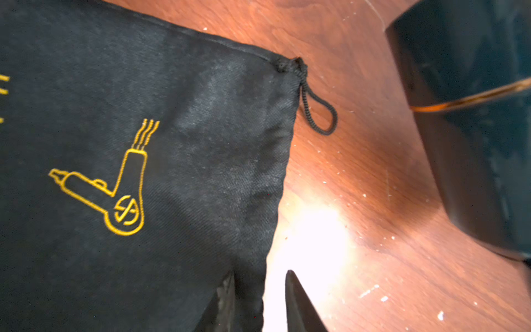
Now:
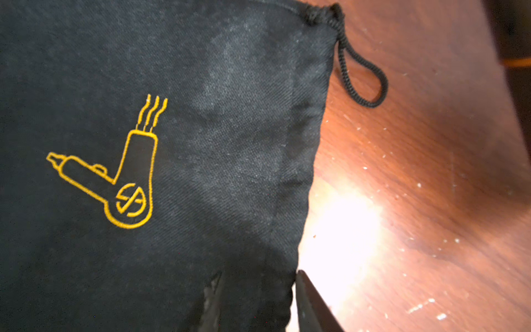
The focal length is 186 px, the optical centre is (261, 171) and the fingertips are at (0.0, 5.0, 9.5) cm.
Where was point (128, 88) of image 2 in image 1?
[128, 114]
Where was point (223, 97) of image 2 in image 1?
[204, 119]
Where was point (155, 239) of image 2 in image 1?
[147, 244]
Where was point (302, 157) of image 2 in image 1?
[272, 171]
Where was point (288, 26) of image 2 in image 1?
[263, 70]
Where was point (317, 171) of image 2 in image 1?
[288, 185]
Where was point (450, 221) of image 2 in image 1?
[387, 222]
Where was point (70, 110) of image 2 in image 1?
[74, 131]
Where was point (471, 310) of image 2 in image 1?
[405, 291]
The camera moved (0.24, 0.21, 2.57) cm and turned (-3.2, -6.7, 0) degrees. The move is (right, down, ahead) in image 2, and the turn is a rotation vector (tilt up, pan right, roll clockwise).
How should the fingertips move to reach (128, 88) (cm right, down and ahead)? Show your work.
Match in image 1: (128, 114)
Lens distortion: small
With the camera's turn undone = (128, 114) rotated by (3.2, 6.7, 0) degrees = (156, 107)
Parallax in x = 156 − 128 = 28 px
Pixels from centre = 156 − 261 = -105 px
Depth = (focal length × move right − pixels from centre × move ahead) / parallax = (186 × 0.24 − (-105) × 2.57) / 28 = (44.64 − (-269.85)) / 28 = 314.49 / 28 = 11.2 cm
Right of the camera ≈ -8.0 cm
Down from the camera ≈ -4.6 cm
Offset = (right, down, depth) − fingertips = (-8.0, -4.6, 11.2) − (0.0, 5.0, 9.5) = (-8.0, -9.6, 1.7) cm
Would the fingertips close on that exact spot? no
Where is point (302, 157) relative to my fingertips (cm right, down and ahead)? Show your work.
Match in image 1: (272, 171)
Lens distortion: small
With the camera's turn undone = (272, 171) rotated by (3.2, 6.7, 0) degrees = (294, 161)
Parallax in x = 294 − 302 = -8 px, too small to triangulate
Depth by eye ≈ 10.5 cm
Right of the camera = (x − centre x) × depth / focal length = (302 − 261) × 10.5 / 186 = 2.3 cm
Down from the camera = (y − centre y) × depth / focal length = (157 − 171) × 10.5 / 186 = -0.8 cm
Offset = (right, down, depth) − fingertips = (2.3, -0.8, 10.5) − (0.0, 5.0, 9.5) = (2.3, -5.8, 1.0) cm
Would the fingertips close on that exact spot? no
